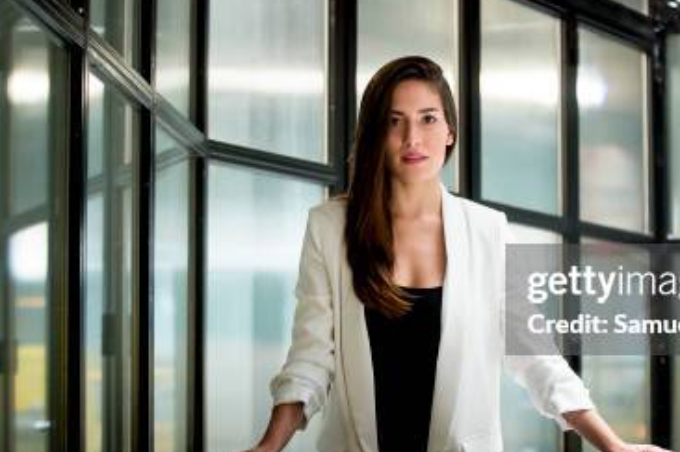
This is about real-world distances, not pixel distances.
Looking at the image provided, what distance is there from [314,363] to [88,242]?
1218mm

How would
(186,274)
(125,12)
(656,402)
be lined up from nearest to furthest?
(125,12), (186,274), (656,402)

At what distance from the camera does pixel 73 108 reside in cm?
384

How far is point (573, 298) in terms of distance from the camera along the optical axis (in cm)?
713

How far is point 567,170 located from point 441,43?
1.03 metres

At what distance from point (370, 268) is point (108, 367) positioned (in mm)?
1606

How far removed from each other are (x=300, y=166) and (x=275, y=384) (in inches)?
107

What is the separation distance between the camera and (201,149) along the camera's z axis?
5350 mm

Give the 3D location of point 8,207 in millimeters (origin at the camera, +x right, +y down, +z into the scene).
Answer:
(-688, -39, 3217)

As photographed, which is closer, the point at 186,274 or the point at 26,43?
the point at 26,43

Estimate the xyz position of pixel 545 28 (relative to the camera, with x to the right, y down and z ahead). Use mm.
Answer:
(967, -928, 7169)

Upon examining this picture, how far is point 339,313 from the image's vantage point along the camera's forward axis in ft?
10.1

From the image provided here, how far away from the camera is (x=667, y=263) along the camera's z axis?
301 inches

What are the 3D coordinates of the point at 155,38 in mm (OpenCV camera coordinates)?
(-578, -587, 4808)

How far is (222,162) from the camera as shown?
18.0 feet

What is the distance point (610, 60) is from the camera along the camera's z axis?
7553 millimetres

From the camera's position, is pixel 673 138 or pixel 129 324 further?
pixel 673 138

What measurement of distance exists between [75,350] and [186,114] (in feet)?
5.48

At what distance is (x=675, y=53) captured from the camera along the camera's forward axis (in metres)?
7.79

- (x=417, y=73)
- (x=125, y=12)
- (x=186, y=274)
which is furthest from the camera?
(x=186, y=274)

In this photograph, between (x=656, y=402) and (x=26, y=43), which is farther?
(x=656, y=402)

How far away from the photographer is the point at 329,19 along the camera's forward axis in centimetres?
604

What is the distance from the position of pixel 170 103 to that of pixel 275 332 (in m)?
1.12
